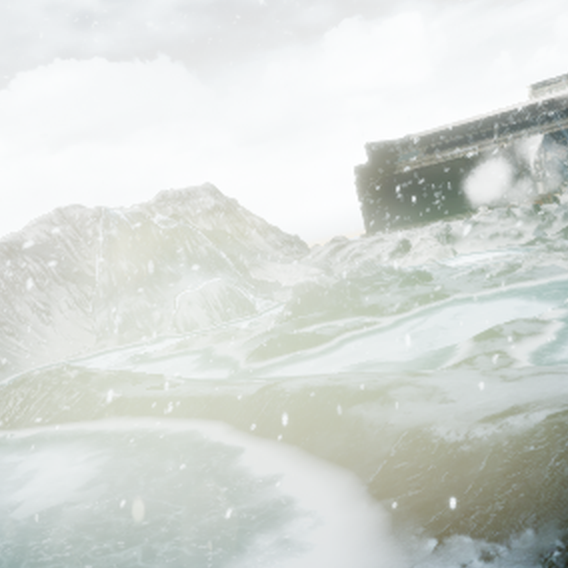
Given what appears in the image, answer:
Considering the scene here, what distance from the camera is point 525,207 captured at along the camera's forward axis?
26137 mm

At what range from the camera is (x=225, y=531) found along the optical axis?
7271 millimetres

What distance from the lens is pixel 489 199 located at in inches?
1201

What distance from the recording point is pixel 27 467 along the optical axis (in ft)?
37.1

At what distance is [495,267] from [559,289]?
10.7 ft

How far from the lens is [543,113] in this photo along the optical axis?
30.4 metres

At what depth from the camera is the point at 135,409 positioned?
1233cm

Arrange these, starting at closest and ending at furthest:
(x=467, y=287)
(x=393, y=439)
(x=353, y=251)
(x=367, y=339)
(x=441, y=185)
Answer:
(x=393, y=439)
(x=367, y=339)
(x=467, y=287)
(x=353, y=251)
(x=441, y=185)

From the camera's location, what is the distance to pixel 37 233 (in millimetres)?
28675

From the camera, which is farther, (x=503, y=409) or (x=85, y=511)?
(x=85, y=511)

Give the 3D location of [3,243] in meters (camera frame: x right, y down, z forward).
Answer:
(-11.87, -1.72, 25.84)

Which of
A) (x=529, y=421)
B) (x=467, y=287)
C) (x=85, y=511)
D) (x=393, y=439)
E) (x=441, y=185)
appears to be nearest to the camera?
(x=529, y=421)

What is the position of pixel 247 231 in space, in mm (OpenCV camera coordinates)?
(-1969, -2696, 32122)

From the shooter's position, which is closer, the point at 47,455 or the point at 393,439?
the point at 393,439

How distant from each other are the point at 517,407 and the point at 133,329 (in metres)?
16.9

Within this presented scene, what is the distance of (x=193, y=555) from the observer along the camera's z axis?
6884mm

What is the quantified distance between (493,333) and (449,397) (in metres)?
3.82

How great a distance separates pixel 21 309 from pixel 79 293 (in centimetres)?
253

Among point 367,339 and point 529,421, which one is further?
point 367,339

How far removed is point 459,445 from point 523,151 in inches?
977

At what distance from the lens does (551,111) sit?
1185 inches

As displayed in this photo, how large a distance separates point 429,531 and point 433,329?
9.77 meters

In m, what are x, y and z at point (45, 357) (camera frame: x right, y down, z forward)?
(-8.49, 2.57, 22.02)
